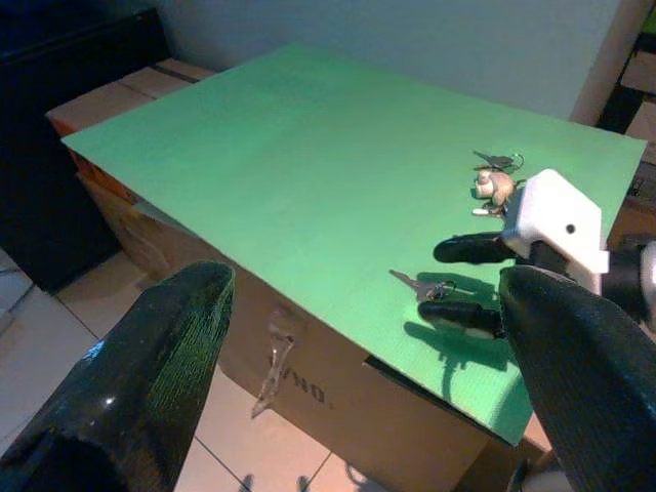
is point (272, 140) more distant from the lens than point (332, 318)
yep
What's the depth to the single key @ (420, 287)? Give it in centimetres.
Approximately 36.7 centimeters.
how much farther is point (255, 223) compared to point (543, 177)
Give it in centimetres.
19.9 centimeters more distance.
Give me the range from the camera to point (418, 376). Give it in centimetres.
It's about 31.2 centimeters away.
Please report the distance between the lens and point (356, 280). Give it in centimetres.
Around 37.3 centimeters.
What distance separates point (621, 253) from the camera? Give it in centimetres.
Close to 24.0 centimeters.
